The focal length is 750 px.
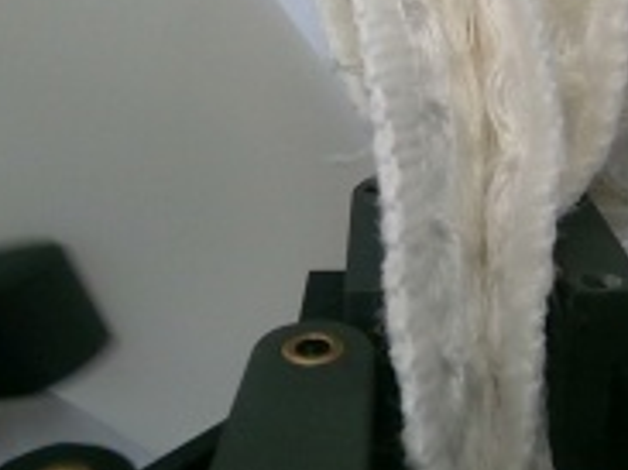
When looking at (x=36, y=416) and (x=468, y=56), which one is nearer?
(x=468, y=56)

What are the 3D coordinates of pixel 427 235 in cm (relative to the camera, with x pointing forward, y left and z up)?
(7.4, -1.2, 0.0)

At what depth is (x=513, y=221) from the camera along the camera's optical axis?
0.250 ft

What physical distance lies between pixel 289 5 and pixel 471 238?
272mm

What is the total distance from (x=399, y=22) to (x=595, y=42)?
2.4cm

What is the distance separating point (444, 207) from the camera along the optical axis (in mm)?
76

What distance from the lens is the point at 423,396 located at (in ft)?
0.24

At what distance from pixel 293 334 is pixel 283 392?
0.033ft

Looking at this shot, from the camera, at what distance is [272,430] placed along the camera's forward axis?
6.4 cm

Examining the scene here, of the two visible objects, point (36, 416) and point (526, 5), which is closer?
point (526, 5)

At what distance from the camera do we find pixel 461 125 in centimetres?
7.8

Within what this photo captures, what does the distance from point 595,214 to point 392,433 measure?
0.128ft

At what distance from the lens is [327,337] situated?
0.251ft

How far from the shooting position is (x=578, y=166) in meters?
0.08

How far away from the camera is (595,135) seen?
0.267 ft

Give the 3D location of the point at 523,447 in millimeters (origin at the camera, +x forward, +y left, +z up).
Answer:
(74, -21, -21)

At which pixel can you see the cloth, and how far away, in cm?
(502,125), 7.8 cm

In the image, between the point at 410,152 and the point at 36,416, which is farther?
the point at 36,416
